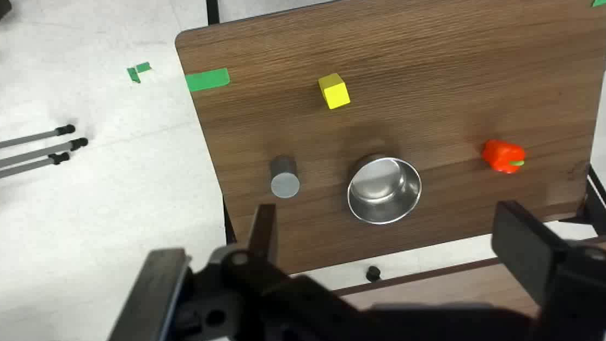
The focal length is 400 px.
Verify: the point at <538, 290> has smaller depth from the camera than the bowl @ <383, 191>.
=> yes
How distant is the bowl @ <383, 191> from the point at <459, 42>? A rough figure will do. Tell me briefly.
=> About 27cm, straight-line.
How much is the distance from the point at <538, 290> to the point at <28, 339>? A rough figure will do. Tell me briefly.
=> Somewhere around 210cm.
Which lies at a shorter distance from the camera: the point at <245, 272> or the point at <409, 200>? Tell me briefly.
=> The point at <245, 272> is closer.
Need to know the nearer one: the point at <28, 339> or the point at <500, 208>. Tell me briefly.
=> Closer: the point at <500, 208>
